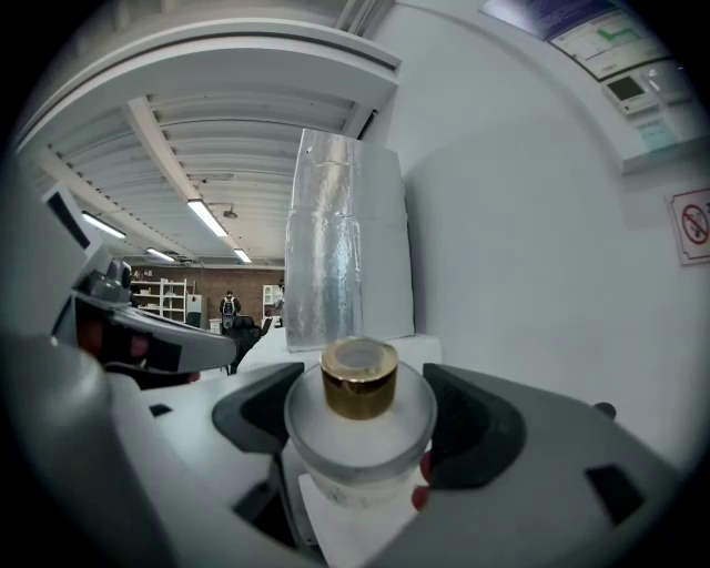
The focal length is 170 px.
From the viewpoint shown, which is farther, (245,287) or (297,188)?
(245,287)

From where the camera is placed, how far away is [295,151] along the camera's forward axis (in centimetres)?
141.6

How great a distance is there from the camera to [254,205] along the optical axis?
232.1 centimetres

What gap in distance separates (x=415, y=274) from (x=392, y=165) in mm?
400

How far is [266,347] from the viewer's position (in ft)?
1.252

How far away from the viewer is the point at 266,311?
4219mm

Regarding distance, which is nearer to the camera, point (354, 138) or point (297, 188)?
point (297, 188)

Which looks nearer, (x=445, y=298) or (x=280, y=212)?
(x=445, y=298)

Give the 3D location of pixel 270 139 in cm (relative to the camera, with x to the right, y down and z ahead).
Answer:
(-84.9, -138.3, 120.1)

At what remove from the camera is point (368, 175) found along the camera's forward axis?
47.5 centimetres

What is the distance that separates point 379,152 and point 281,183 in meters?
1.975

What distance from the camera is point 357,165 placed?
464mm

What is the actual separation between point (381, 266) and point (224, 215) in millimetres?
2456

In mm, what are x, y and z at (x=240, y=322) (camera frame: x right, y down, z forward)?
(-1890, 630, 2314)

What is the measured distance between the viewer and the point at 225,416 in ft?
0.119

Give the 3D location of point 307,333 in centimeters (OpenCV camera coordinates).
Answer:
(-11.5, 11.5, 36.2)

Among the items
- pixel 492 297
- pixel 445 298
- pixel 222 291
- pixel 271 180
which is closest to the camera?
pixel 492 297

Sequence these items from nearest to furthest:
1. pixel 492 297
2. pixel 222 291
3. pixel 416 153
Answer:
pixel 492 297
pixel 416 153
pixel 222 291

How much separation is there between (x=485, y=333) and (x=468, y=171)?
0.436 m

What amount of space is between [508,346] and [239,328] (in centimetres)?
309.3

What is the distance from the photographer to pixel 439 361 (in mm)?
410

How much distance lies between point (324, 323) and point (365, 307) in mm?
110

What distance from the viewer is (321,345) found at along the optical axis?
0.369m
